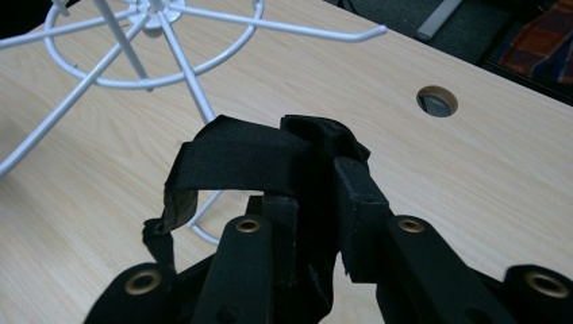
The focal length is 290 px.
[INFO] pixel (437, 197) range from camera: 30.2 cm
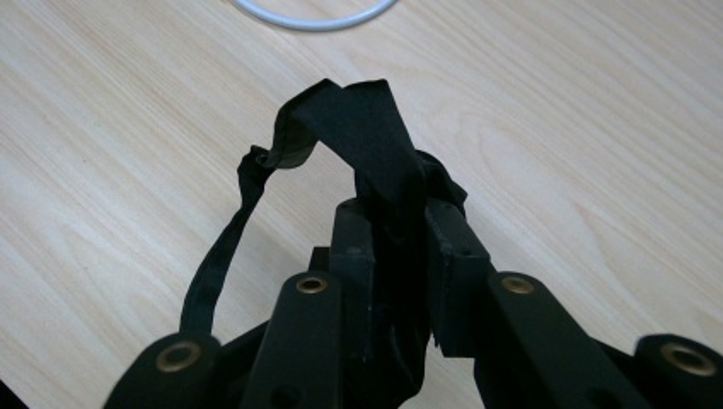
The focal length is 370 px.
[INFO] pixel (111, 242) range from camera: 18.9 cm
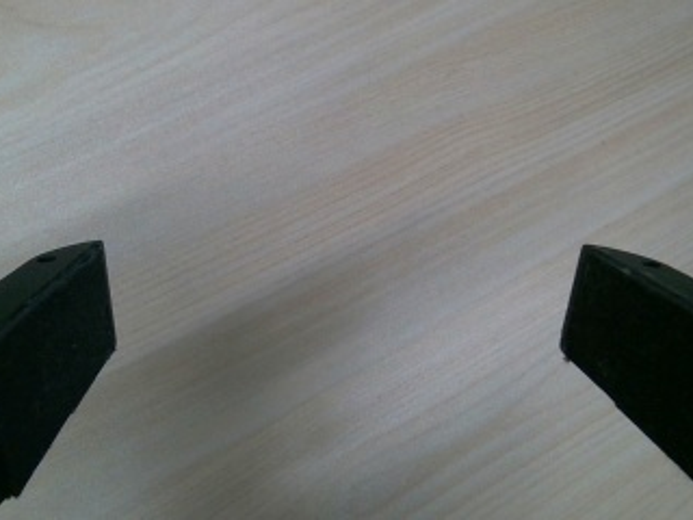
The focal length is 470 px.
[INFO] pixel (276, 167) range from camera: 14.7 cm
